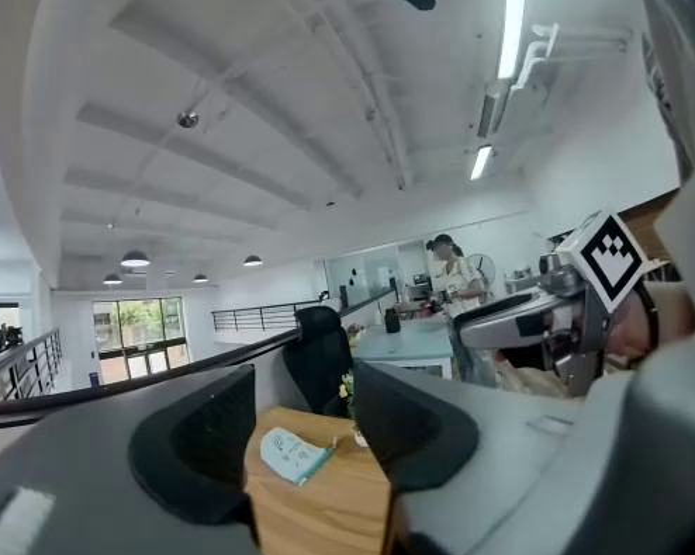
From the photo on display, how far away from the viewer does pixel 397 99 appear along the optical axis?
236.4 cm

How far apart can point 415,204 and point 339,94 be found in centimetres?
345.5

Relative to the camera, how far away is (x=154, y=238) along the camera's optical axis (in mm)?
4466

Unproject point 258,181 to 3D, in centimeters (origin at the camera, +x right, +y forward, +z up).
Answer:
(-184.2, 392.3, 203.1)

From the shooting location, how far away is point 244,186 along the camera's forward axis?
4.03m

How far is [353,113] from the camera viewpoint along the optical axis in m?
2.65

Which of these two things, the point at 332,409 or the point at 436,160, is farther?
the point at 436,160

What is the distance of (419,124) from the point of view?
296.1cm

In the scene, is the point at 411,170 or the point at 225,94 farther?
the point at 411,170

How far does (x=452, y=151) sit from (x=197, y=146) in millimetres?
4783

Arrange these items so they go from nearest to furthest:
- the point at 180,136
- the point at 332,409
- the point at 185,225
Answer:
the point at 332,409, the point at 180,136, the point at 185,225

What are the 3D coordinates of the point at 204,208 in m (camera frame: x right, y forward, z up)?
(-3.351, 4.141, 1.634)

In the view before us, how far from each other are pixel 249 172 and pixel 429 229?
432.4 cm

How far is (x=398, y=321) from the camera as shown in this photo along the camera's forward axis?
199.8 centimetres

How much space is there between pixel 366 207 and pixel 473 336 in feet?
18.88

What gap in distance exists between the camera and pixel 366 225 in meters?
5.63

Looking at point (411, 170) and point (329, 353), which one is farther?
point (411, 170)

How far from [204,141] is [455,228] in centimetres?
542.7

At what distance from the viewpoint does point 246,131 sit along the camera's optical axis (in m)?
2.56

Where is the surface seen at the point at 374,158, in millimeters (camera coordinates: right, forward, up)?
(626, 3997, 2434)

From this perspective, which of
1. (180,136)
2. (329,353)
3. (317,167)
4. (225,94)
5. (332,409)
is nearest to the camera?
(332,409)

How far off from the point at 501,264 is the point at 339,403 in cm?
501.4

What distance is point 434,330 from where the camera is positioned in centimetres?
177.2
